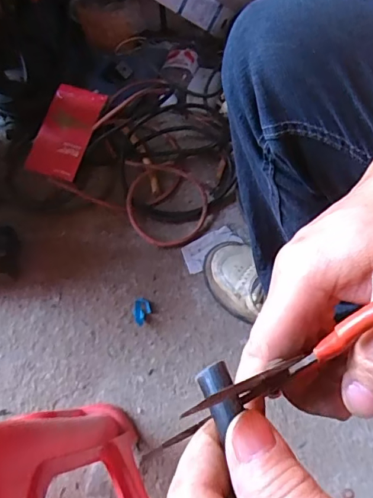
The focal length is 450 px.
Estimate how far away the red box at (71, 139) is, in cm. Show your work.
Edge pixels: (84, 89), (47, 176)
True size ≈ 16.2 cm
Apparent size = √((84 − 47)² + (176 − 89)²) = 95 px
Depth = focal length × true size / apparent size = 450 × 16.2 / 95 = 76.7 cm
